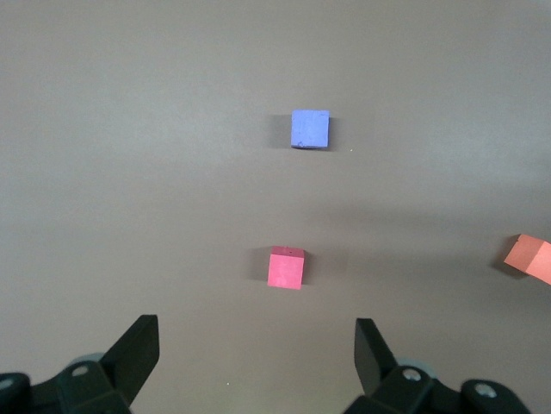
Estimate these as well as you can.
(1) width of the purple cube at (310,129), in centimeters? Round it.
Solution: 6 centimeters
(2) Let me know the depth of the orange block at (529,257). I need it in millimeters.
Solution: 581 millimeters
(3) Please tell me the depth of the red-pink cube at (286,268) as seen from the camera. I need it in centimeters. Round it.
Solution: 59 centimeters
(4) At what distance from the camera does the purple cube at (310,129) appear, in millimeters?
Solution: 553 millimeters
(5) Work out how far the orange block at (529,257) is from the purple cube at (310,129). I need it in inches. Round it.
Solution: 18 inches
